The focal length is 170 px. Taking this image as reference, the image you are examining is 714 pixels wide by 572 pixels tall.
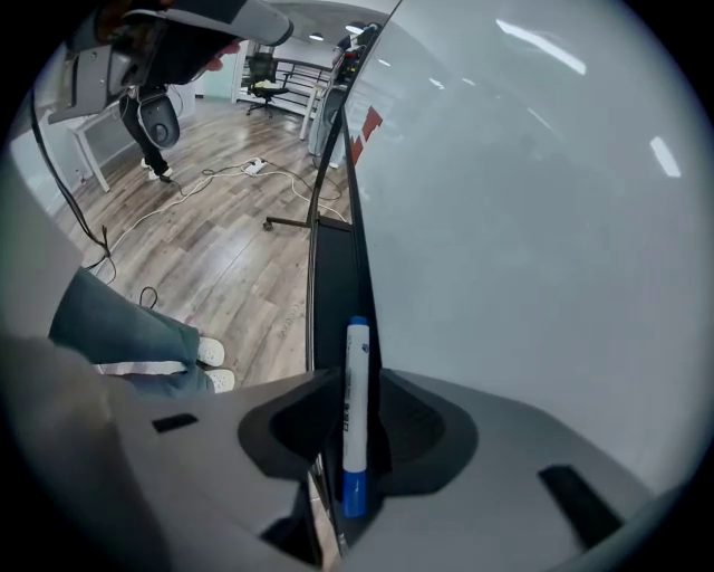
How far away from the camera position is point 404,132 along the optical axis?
0.119m

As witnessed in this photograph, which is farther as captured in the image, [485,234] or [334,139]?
[334,139]

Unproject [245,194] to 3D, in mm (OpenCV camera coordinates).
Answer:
(-982, -775, 1187)

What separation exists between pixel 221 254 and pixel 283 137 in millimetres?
2231

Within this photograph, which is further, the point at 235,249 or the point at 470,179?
the point at 235,249

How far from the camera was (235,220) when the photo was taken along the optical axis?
3.431ft

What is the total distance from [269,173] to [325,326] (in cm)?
197.0

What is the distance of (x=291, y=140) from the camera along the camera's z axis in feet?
6.365

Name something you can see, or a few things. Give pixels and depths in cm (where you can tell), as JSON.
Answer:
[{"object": "whiteboard marker", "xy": [354, 407]}, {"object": "black tray", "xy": [331, 280], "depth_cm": 14.6}]

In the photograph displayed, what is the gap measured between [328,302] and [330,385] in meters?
0.065

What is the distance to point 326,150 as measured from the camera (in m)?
0.712

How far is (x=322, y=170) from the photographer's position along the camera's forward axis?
32.20 inches

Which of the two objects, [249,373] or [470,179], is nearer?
[470,179]

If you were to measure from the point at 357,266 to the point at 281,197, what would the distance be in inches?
61.97

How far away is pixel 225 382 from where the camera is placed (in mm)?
615

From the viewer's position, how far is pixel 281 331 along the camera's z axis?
87.7cm

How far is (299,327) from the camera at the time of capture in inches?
36.54

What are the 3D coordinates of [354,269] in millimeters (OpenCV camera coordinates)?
(-6, -15, 159)
